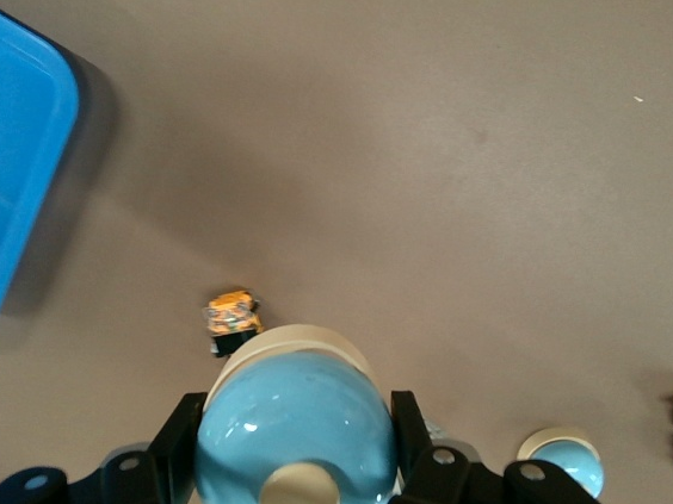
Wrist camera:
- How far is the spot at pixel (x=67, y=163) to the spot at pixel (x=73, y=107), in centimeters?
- 6.1 cm
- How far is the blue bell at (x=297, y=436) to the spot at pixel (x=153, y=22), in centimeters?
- 30.0 cm
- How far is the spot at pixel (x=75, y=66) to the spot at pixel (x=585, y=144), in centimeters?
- 36.4 cm
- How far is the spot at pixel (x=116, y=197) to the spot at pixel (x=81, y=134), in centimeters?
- 5.1 cm
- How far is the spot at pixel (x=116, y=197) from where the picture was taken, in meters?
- 0.346 m
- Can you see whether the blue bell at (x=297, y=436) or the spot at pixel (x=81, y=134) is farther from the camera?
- the spot at pixel (x=81, y=134)
